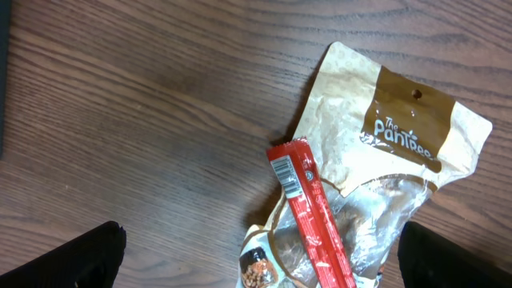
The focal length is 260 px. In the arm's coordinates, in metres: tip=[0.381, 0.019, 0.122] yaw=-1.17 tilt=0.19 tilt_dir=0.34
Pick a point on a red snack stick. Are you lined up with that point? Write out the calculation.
Red snack stick: pixel (290, 156)
Spot straight below the gripper: (254, 144)
Offset right in the picture ≈ 0.029 m
Offset up in the picture ≈ -0.004 m
Picture right, in the arm's axes = (cos(yaw), sin(yaw)) = (cos(-1.17), sin(-1.17)) = (0.390, -0.921)
Picture up, in the arm's axes = (-sin(yaw), cos(yaw)) = (0.921, 0.390)
Move = offset right × picture right + offset up × picture up = 0.029 × (0.390, -0.921) + (-0.004) × (0.921, 0.390) = (0.008, -0.028) m
Target = tip + move = (0.381, 0.019) + (0.008, -0.028) = (0.389, -0.009) m
Distance to move = √(0.008² + (-0.028)²) = 0.029 m
Lined up (within 0.02 m)? 0.029 ≥ 0.02, so no
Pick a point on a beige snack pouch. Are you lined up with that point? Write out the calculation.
Beige snack pouch: pixel (397, 138)
Spot straight below the gripper: (254, 144)
Offset right in the picture ≈ 0.107 m
Offset up in the picture ≈ 0.011 m
Picture right, in the arm's axes = (cos(yaw), sin(yaw)) = (cos(-1.17), sin(-1.17)) = (0.390, -0.921)
Picture up, in the arm's axes = (-sin(yaw), cos(yaw)) = (0.921, 0.390)
Move = offset right × picture right + offset up × picture up = 0.107 × (0.390, -0.921) + 0.011 × (0.921, 0.390) = (0.052, -0.094) m
Target = tip + move = (0.381, 0.019) + (0.052, -0.094) = (0.433, -0.075) m
Distance to move = √(0.052² + (-0.094)²) = 0.107 m
Lined up (within 0.02 m)? 0.107 ≥ 0.02, so no
